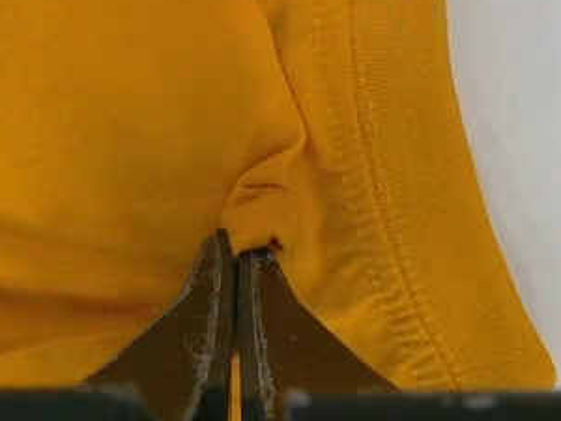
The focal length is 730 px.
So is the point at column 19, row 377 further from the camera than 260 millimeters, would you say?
no
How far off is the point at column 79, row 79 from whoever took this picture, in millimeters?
It's roughly 146 millimeters from the lens.
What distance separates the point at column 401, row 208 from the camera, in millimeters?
I'd say 152 millimeters.
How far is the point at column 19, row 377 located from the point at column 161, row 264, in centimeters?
Approximately 3.8 centimeters.
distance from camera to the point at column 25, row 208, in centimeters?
It's about 14.8 centimeters away.
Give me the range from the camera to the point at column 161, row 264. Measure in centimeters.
Roughly 15.4 centimeters.
